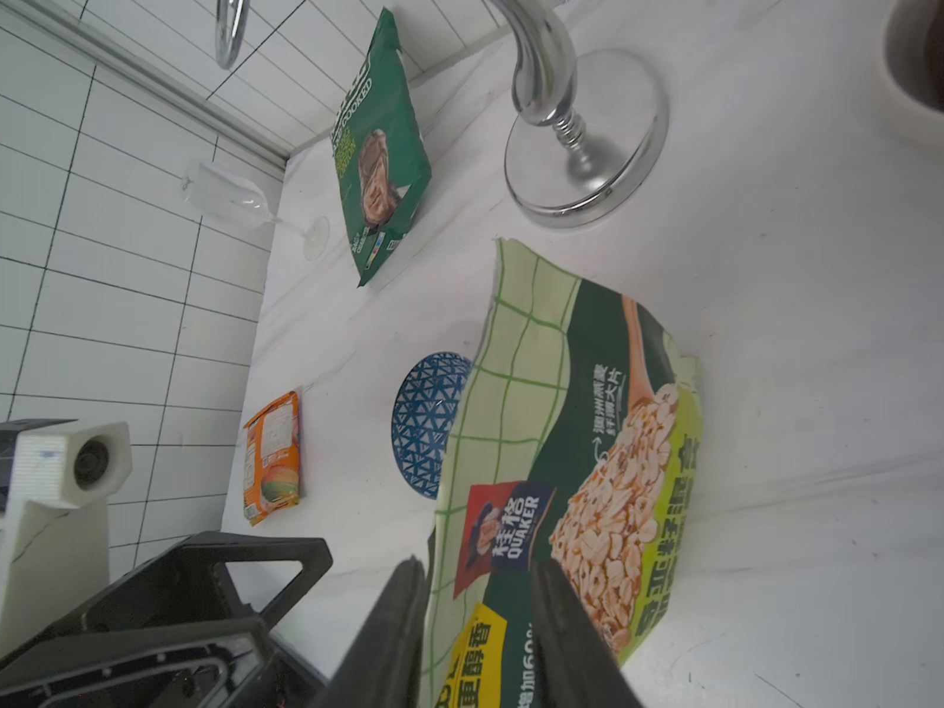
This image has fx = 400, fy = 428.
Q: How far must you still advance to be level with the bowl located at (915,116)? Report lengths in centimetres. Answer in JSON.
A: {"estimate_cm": 16.2}
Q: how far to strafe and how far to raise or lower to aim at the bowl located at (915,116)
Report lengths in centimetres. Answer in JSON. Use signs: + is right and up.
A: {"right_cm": 21.4, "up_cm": 9.9}
